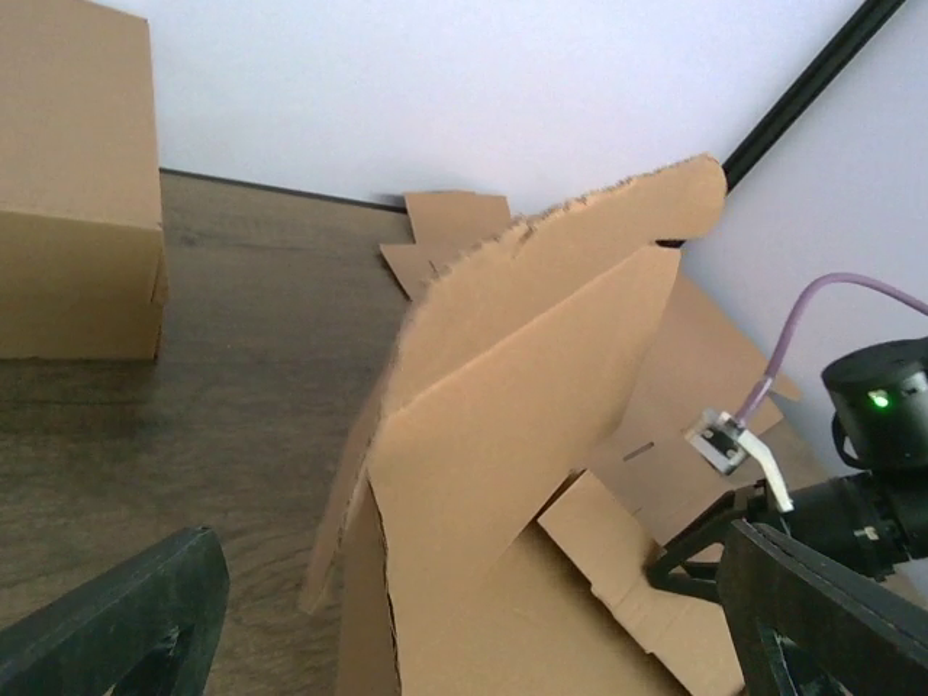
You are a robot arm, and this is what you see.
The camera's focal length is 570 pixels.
Query: Does the box seen at (81, 239) have to shift right or left so it's in the horizontal middle of the photo?
Result: right
Query: Which way across the photo must the box seen at (81, 239) be dragged so that it reaches the carton seen at (519, 470)? Answer right or left.
Result: right
Query: Which way in the image, up or down, should the robot move the box seen at (81, 239) to put it at the carton seen at (519, 470)?
Result: down
Query: Say the robot moves its gripper 10 cm forward in the direction it's pointing. Would the fingertips end up short of where they'd be level with the box seen at (81, 239)?
Result: yes
